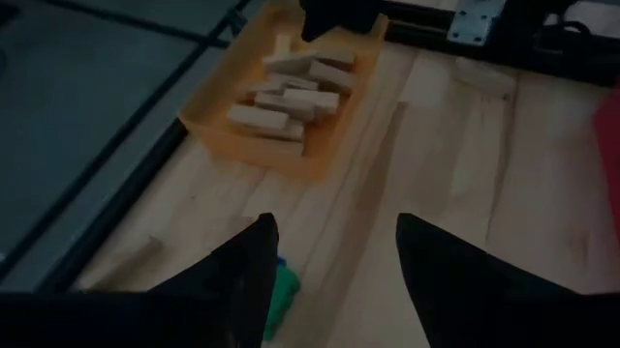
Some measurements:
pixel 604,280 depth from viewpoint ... 29.5 cm
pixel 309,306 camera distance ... 30.6 cm
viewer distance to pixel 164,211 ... 37.3 cm
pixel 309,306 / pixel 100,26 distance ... 248.6 cm
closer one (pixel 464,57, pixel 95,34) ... Pixel 464,57
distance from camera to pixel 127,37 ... 195.2 cm
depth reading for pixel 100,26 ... 203.8 cm
